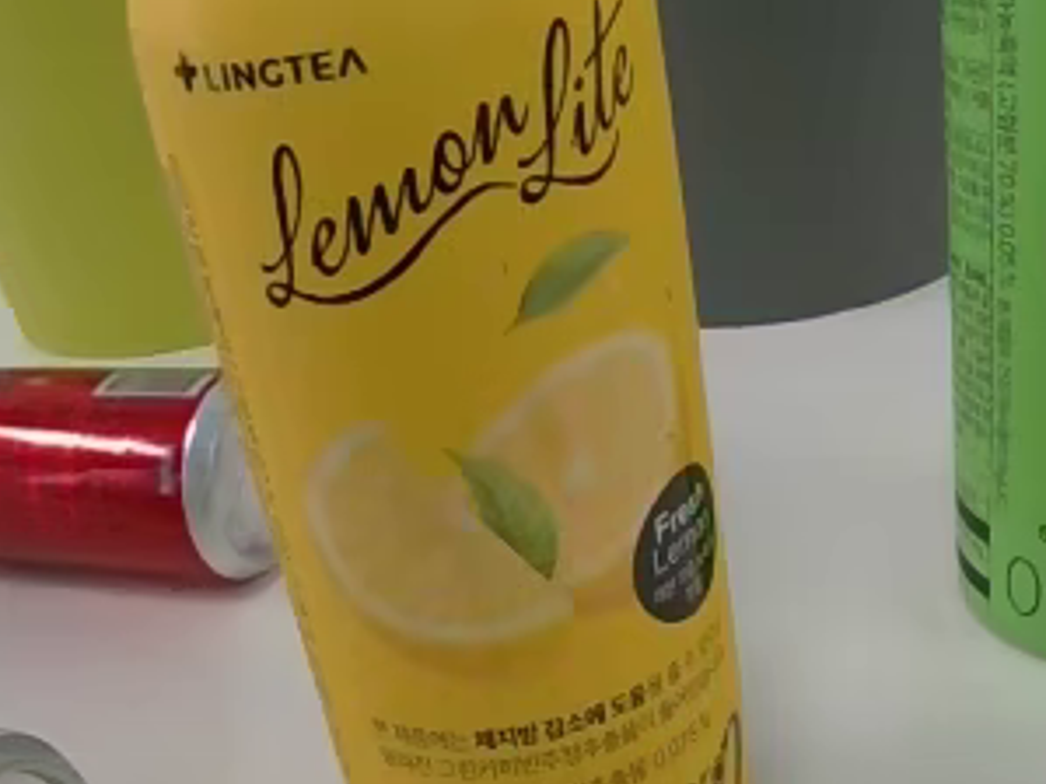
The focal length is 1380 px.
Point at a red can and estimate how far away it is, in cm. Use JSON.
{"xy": [117, 470], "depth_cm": 33.2}
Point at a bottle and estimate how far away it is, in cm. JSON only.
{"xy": [404, 75], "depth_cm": 14.0}
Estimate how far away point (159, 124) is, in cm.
15.5
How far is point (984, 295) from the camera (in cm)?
24.2
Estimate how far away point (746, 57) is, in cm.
38.9
